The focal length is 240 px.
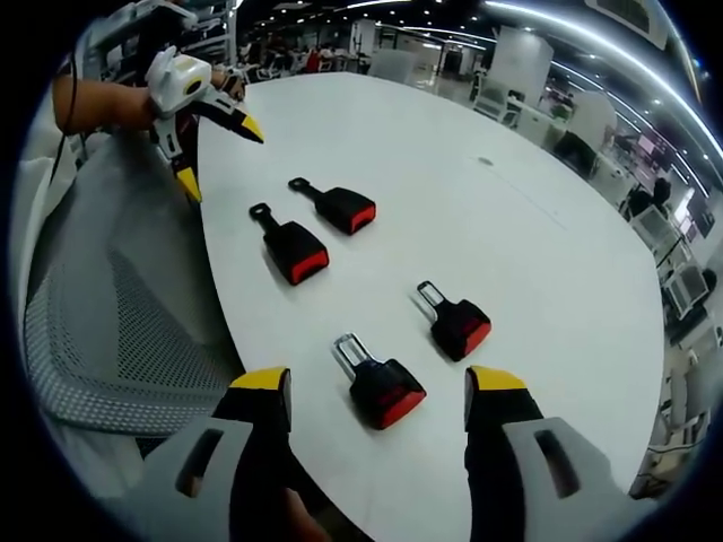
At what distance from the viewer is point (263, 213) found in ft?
1.02

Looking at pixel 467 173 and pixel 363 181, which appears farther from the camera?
pixel 467 173

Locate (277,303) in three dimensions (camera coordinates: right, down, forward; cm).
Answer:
(-9.4, 3.2, 23.7)

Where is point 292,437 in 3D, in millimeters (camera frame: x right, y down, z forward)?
(-63, 137, 158)

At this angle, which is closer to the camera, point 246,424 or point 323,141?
point 246,424

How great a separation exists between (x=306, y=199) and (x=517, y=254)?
342 mm

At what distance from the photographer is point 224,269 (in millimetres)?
254

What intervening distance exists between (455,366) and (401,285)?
0.11 m

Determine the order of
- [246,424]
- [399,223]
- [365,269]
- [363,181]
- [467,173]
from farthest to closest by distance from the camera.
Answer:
[467,173] > [363,181] > [399,223] > [365,269] > [246,424]

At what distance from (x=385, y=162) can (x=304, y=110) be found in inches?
17.02

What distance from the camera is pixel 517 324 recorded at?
0.25 m

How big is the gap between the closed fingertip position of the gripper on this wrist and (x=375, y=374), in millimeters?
63

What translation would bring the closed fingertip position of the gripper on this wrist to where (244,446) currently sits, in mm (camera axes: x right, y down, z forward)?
(-40, -11, -76)

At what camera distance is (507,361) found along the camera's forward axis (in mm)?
217

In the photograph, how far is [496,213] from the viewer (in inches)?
15.34

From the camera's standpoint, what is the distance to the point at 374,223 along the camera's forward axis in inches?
12.92

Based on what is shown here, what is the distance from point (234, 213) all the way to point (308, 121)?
415 millimetres

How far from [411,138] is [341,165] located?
24.5 centimetres

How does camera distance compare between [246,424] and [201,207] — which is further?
[201,207]

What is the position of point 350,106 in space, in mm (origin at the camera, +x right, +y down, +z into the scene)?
(-58, -555, 662)

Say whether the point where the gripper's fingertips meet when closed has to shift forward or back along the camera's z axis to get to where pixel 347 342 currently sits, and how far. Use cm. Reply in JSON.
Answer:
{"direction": "forward", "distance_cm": 9.4}

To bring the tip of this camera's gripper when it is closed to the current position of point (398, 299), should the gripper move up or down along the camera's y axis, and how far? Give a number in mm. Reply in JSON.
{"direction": "up", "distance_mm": 33}

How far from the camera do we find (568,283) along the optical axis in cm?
30.4

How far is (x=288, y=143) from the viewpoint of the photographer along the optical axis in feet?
1.52

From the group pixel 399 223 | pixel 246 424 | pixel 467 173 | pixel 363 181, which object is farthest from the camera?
pixel 467 173

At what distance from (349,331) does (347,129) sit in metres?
0.52

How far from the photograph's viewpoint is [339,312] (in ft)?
0.78
